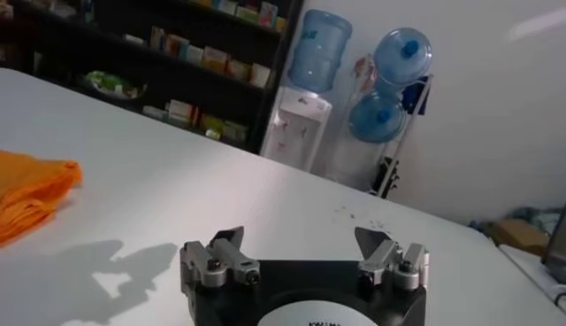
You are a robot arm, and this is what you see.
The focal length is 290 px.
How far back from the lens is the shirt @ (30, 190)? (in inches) Around 11.3 in.
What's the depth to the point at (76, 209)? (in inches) I'd say 12.7 in.
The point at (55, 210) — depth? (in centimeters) Approximately 31.1 cm.
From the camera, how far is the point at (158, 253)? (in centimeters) Approximately 30.1 cm.
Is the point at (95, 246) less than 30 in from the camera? yep
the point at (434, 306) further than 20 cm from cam yep
